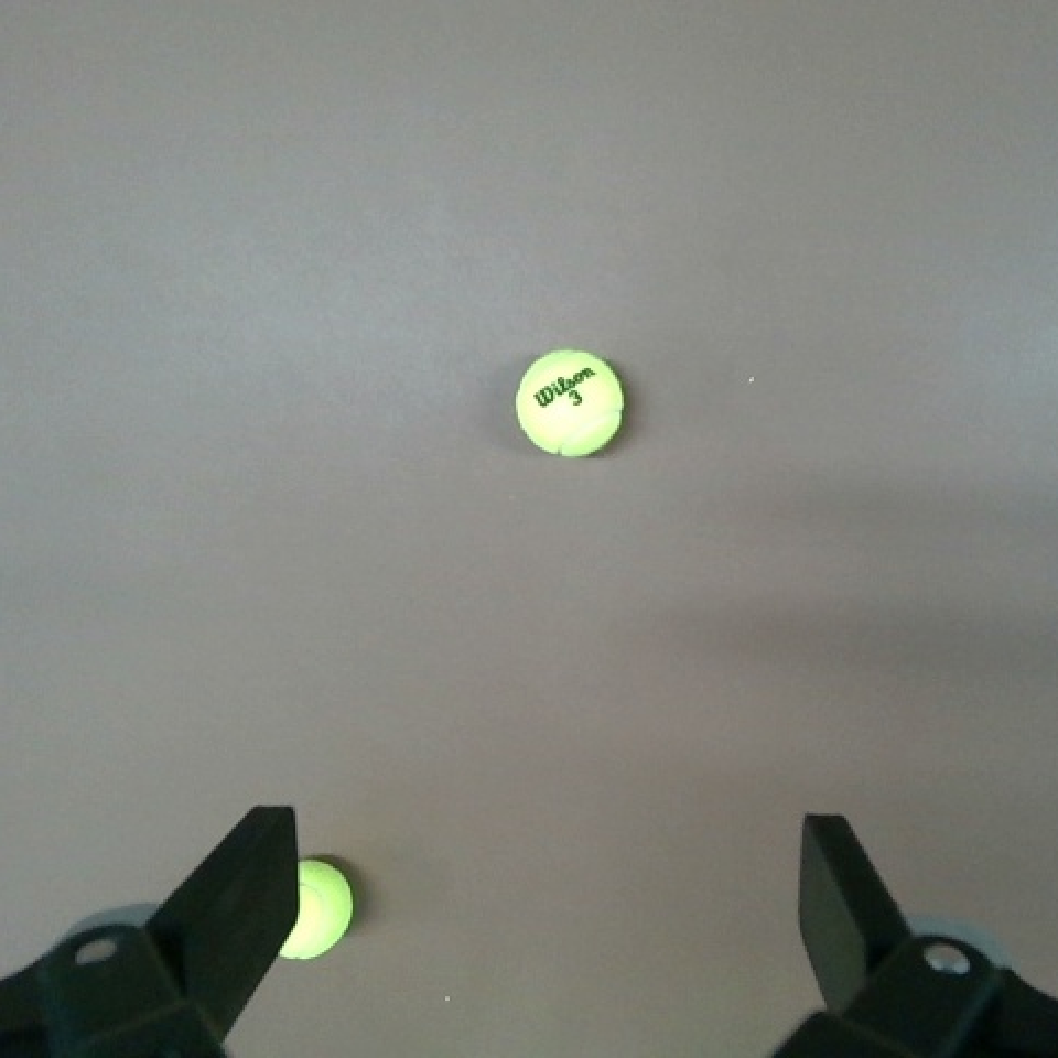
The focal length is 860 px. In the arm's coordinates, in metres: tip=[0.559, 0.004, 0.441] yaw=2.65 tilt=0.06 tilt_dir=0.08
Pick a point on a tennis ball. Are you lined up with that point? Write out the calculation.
Tennis ball: pixel (569, 391)
Spot straight below the gripper: (624, 549)
Error right in the image ≈ -0.029 m
Error up in the image ≈ 0.108 m
Image right, in the arm's axes = (cos(yaw), sin(yaw)) = (cos(2.65), sin(2.65)) = (-0.882, 0.472)
Image up, in the arm's axes = (-sin(yaw), cos(yaw)) = (-0.472, -0.882)
Move = error right × image right + error up × image up = -0.029 × (-0.882, 0.472) + 0.108 × (-0.472, -0.882) = (-0.025, -0.109) m
Target = tip + move = (0.559, 0.004) + (-0.025, -0.109) = (0.534, -0.105) m
Length of the move = √((-0.025)² + (-0.109)²) = 0.112 m
Lined up (within 0.02 m)? 0.112 ≥ 0.02, so no
